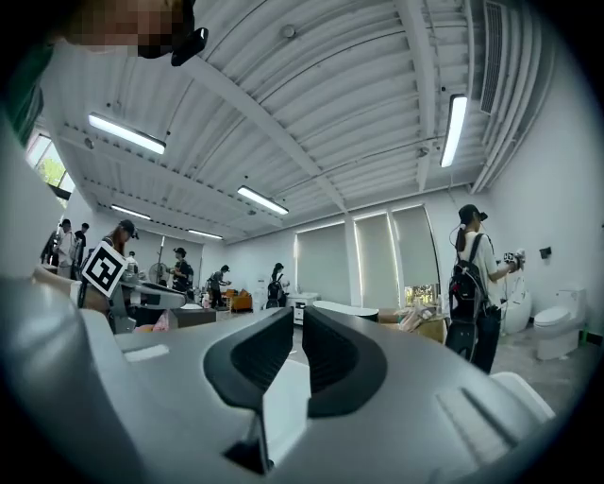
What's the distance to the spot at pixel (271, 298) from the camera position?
Roughly 2.98m.
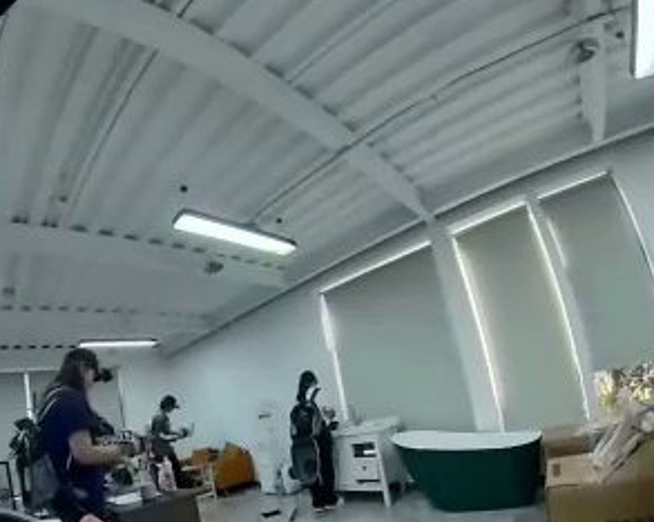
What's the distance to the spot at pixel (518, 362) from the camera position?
Roughly 2.84m.
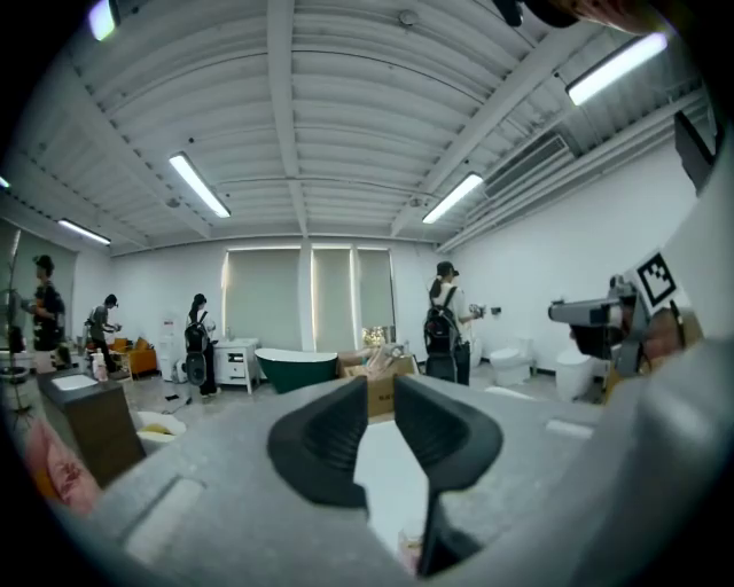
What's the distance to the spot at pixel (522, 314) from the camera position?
Roughly 2.23m.
